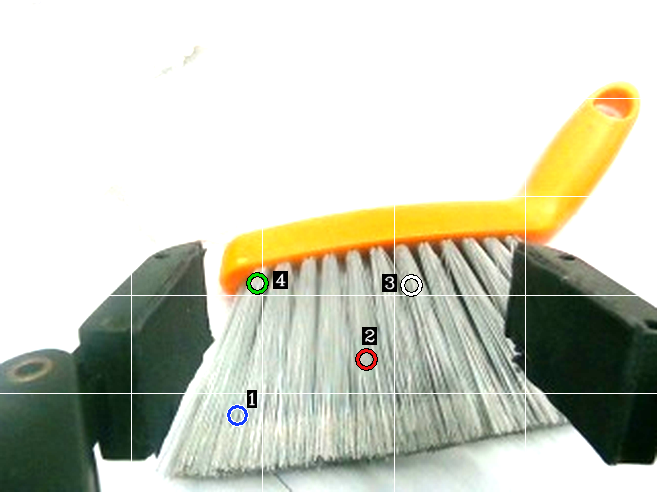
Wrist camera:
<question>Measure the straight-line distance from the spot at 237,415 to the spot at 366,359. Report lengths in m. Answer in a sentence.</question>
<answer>I get 0.039 metres.</answer>
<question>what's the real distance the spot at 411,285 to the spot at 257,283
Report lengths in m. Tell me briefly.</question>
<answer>Close to 0.051 metres.</answer>
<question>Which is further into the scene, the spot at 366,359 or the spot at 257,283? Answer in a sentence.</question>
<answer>The spot at 257,283 lies farther out.</answer>
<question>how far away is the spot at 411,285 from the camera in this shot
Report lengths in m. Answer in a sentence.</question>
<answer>That's 0.144 metres.</answer>
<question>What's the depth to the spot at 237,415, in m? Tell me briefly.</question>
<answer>About 0.124 metres.</answer>
